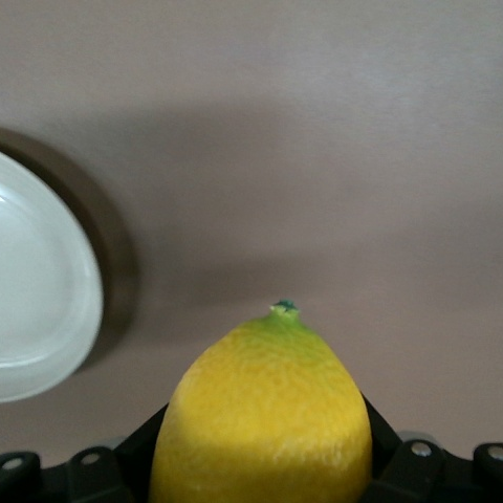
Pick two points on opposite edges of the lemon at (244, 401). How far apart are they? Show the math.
Actual span: about 5.5 cm
Opposite edges: (170, 401), (363, 401)
Apparent span = 363 - 170 = 193 px
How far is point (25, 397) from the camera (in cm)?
29.8
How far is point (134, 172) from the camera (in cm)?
26.9
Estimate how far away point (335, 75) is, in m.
0.253
